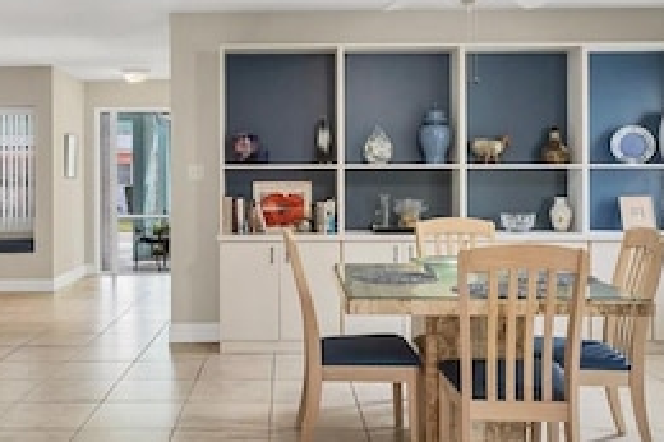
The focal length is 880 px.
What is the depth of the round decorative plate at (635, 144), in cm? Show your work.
Opposite edges: (608, 144), (657, 144)
Real size ≈ 37.2 cm
Apparent size = 657 - 608 = 49 px
Depth = focal length * real size / apparent size = 880 * 37.2 / 49 = 668.1 cm
